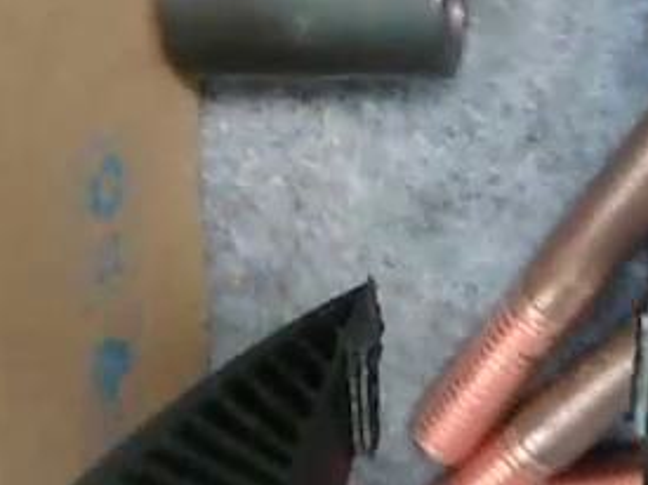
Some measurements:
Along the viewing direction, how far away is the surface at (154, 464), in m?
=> about 0.100 m
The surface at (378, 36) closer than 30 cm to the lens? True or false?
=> true
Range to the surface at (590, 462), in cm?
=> about 14.3 cm
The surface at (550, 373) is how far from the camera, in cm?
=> about 14.1 cm
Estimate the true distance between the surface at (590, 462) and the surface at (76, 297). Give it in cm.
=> about 7.0 cm
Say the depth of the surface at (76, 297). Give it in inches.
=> about 4.7 in
